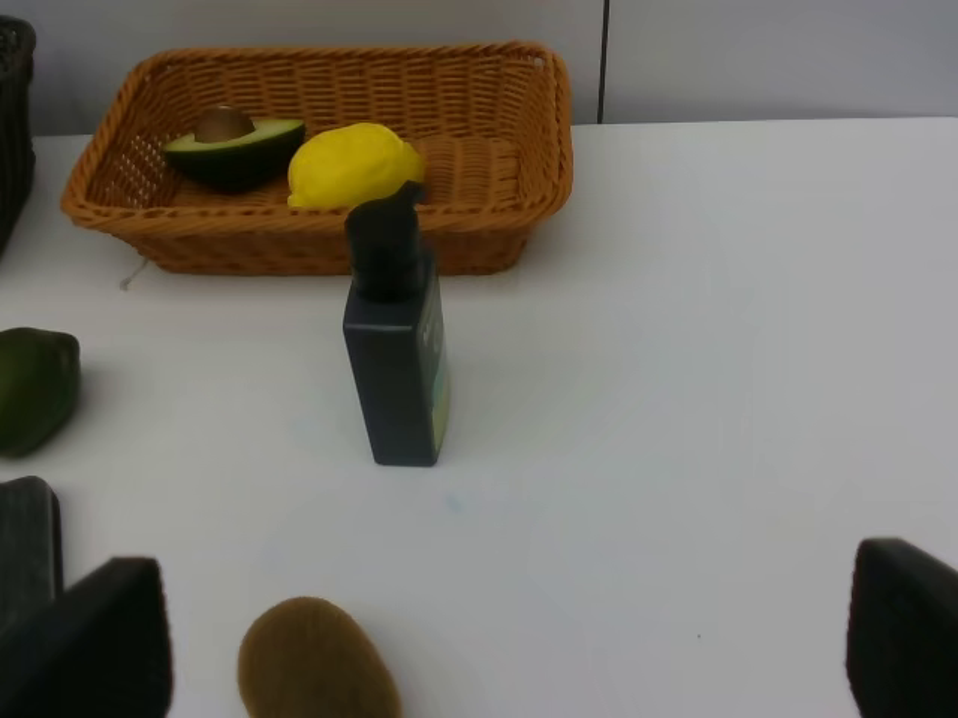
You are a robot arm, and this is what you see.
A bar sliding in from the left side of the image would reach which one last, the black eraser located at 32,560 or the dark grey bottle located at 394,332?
the dark grey bottle

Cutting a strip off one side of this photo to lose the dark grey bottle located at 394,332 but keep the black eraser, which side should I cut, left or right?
right

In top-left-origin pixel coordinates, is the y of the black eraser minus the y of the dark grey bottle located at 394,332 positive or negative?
positive

